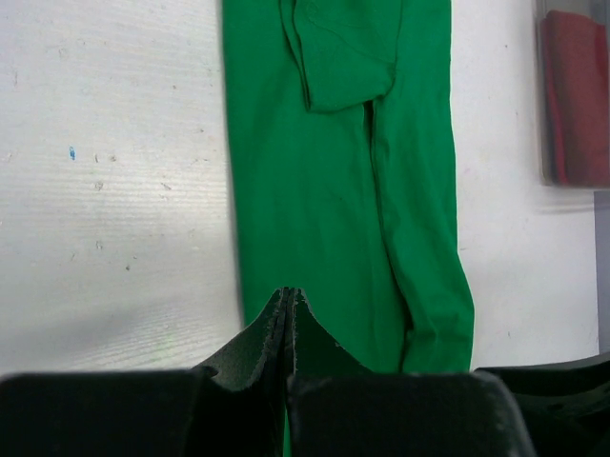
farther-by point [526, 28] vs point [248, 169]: 241 mm
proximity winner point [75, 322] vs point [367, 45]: point [75, 322]
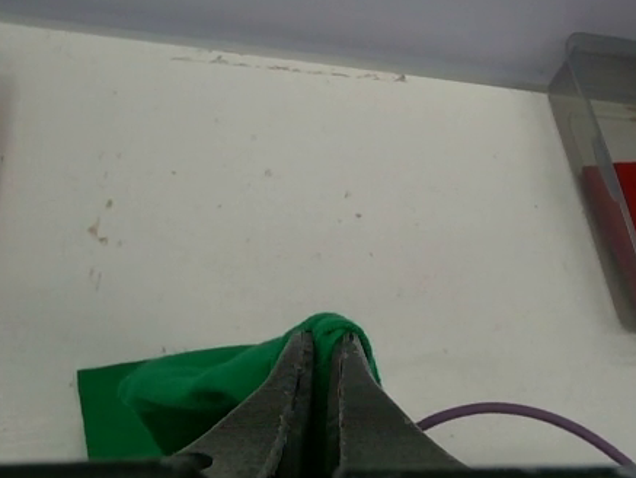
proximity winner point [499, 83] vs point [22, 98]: point [22, 98]
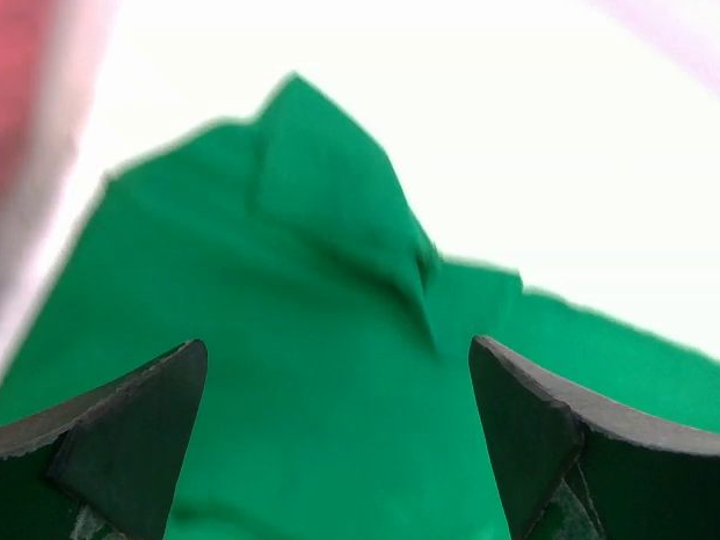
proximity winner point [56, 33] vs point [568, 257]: point [56, 33]
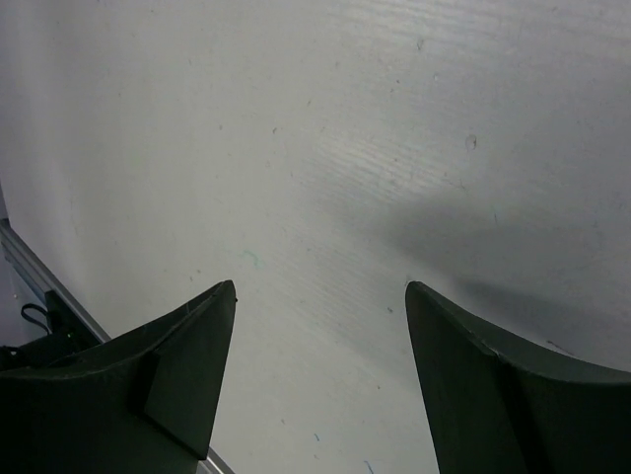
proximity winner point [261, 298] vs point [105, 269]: point [261, 298]
